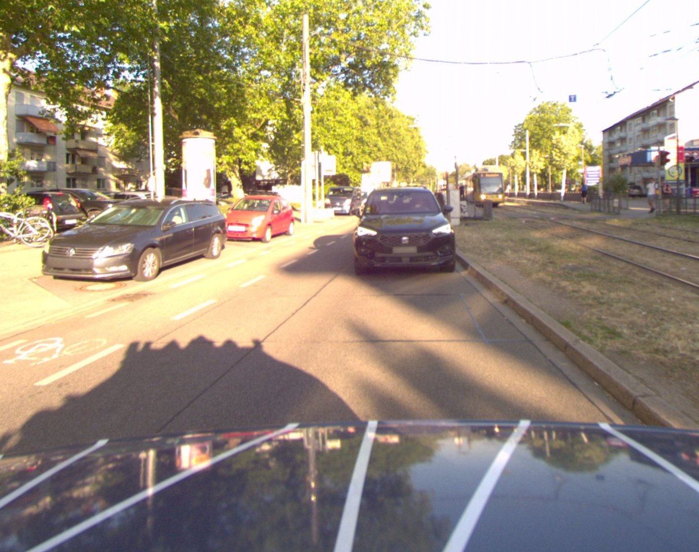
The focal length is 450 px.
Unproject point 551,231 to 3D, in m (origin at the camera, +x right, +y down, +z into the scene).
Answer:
(7.30, -1.61, 15.79)

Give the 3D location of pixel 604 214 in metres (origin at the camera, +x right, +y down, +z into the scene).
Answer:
(13.72, -3.29, 23.20)

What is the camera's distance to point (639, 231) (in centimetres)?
1525

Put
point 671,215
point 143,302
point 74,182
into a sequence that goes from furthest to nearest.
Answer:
point 74,182
point 671,215
point 143,302

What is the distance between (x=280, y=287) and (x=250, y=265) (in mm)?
2832

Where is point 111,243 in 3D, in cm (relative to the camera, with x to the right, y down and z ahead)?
(-412, -60, 810)

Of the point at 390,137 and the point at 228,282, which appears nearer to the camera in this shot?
the point at 228,282

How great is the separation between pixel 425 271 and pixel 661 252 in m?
6.59

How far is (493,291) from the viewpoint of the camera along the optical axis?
682 centimetres

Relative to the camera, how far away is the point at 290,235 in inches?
652

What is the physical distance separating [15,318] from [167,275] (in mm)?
3263

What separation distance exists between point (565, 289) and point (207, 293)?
19.2 feet

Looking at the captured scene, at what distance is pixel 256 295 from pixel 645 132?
8902cm

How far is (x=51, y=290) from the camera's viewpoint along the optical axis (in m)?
8.43

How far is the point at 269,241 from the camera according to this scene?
47.6ft

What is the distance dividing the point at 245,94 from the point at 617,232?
69.4 ft

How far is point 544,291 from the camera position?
6.69 metres

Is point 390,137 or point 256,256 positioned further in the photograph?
point 390,137

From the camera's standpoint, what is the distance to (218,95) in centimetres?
2312

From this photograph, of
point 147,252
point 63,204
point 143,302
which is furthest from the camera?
point 63,204

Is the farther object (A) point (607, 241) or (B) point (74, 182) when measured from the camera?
(B) point (74, 182)

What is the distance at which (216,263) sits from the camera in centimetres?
1116

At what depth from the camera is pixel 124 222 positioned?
9.04 m
